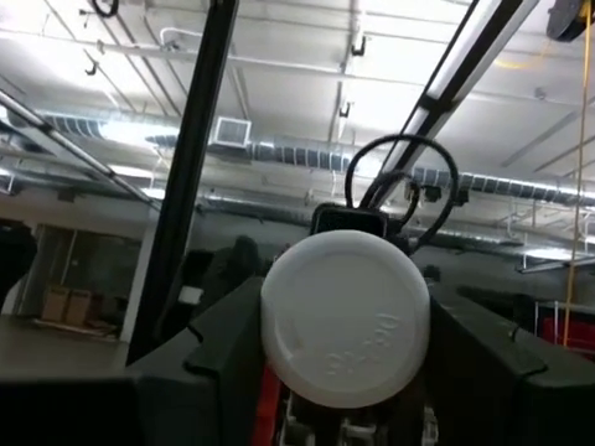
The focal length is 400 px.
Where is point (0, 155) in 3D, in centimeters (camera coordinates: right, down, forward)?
(-325.0, -73.9, 431.3)

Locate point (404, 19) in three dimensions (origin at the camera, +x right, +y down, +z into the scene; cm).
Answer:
(65.4, -124.5, 243.1)

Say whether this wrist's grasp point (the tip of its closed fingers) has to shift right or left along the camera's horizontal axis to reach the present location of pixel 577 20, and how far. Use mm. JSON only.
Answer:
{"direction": "right", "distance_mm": 1313}

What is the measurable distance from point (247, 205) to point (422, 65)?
260.4cm

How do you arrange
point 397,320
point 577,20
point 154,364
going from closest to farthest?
point 154,364
point 397,320
point 577,20

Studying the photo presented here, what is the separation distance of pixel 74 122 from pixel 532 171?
416.8 cm

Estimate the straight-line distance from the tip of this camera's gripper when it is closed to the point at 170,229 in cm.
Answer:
47.4

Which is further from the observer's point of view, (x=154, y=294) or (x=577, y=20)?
(x=577, y=20)

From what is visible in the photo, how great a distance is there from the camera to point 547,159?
11.421 ft

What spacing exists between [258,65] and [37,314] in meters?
3.964

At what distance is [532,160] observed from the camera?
3514 mm

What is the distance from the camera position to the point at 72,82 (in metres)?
3.297

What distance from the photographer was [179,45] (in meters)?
2.815

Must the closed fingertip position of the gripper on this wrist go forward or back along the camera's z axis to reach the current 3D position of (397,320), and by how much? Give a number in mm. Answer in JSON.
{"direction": "back", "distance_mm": 18}

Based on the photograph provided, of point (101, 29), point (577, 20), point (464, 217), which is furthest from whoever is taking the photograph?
point (464, 217)

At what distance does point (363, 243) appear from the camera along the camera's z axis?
9.6 centimetres

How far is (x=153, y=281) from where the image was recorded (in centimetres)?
53.2

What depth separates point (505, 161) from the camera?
359.3 centimetres

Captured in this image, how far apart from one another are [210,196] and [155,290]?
432.5 cm

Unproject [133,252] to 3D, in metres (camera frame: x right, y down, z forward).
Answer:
(-2.021, 0.359, 4.885)

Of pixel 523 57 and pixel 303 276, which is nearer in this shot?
pixel 303 276

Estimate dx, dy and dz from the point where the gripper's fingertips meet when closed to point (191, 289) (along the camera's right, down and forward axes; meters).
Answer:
(-0.068, 0.017, 0.108)

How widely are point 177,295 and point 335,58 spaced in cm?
288.9

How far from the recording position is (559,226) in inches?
173.36

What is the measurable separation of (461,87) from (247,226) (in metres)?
3.648

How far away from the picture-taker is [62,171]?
459.5cm

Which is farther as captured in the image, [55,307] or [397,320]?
[55,307]
